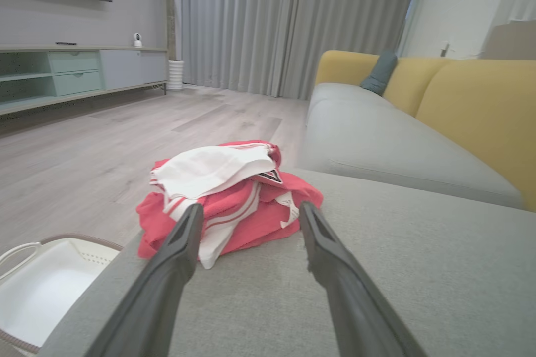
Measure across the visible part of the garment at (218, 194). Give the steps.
Physical span ≈ 12.2 cm
Edges: (201, 147), (239, 249)
Span in the image = sqrt((239 - 201)^2 + (249 - 147)^2) = 109 px
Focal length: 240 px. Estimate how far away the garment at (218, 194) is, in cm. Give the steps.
Depth = focal length * physical span / span in the image = 240 * 12.2 / 109 = 26.9 cm
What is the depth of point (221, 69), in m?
3.727
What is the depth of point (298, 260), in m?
0.274
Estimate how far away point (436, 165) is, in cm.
65.3
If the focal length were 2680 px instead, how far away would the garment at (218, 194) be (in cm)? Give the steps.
Depth = focal length * physical span / span in the image = 2680 * 12.2 / 109 = 300.0 cm
